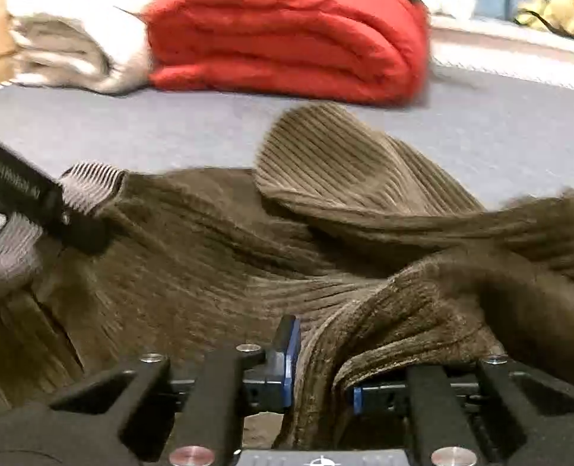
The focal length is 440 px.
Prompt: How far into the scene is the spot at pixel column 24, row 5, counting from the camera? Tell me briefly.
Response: The spot at pixel column 24, row 5 appears at a camera distance of 92.0 centimetres.

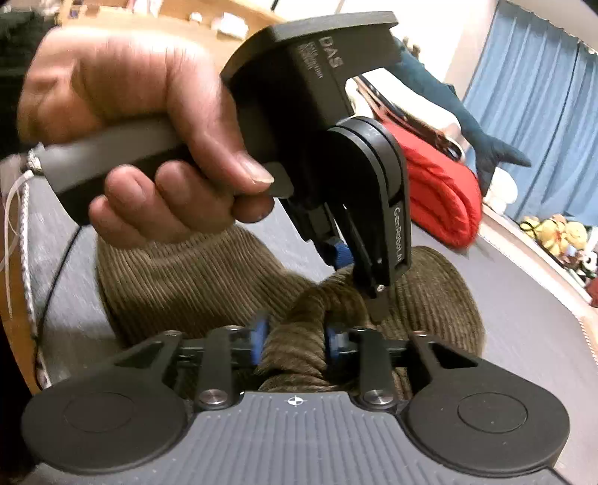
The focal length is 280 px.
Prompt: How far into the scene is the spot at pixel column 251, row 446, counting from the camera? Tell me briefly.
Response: The spot at pixel column 251, row 446 appears at a camera distance of 4.3 centimetres.

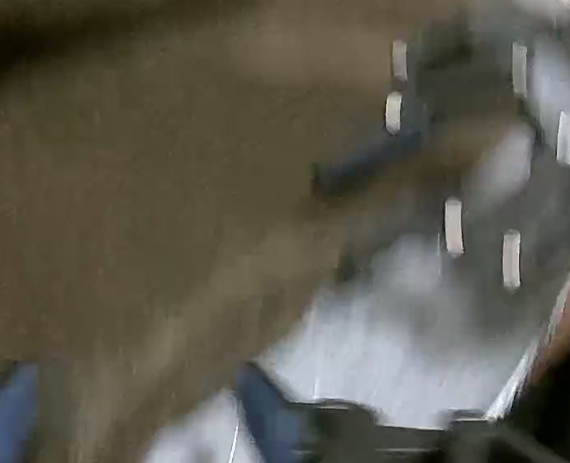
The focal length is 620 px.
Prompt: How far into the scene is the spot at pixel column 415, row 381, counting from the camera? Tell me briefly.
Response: The spot at pixel column 415, row 381 appears at a camera distance of 30.2 centimetres.

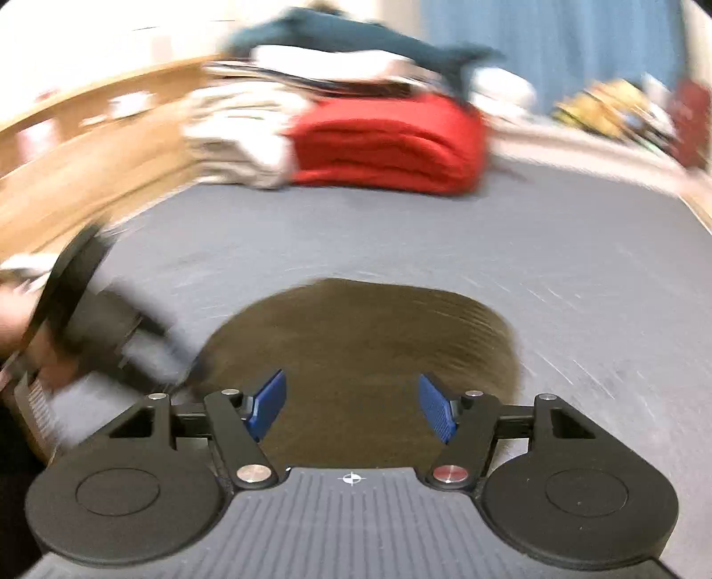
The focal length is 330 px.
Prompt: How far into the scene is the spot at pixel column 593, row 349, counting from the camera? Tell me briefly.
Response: The spot at pixel column 593, row 349 appears at a camera distance of 36.2 centimetres.

